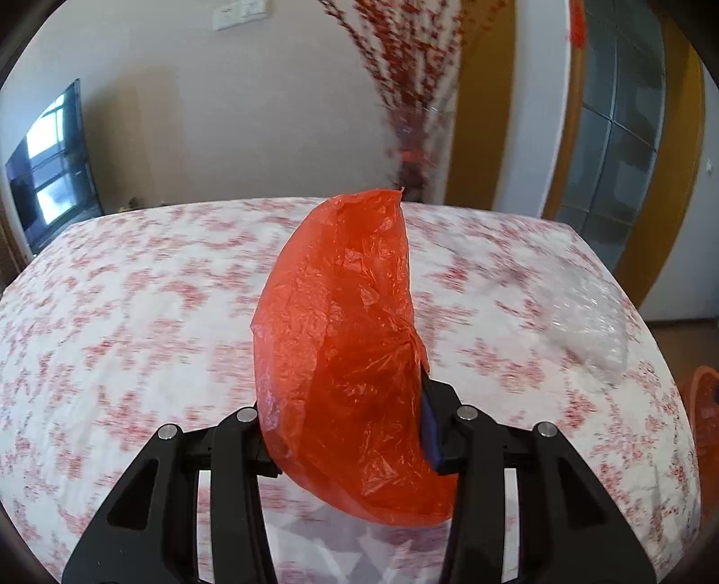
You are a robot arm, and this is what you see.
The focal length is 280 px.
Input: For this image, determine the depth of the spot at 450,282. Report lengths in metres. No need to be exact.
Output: approx. 0.25 m
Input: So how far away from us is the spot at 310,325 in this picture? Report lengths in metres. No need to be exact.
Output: approx. 0.08 m
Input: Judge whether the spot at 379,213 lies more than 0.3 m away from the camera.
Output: no
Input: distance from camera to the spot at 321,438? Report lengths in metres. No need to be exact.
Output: approx. 0.07 m
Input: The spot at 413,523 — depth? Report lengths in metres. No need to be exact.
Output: approx. 0.07 m
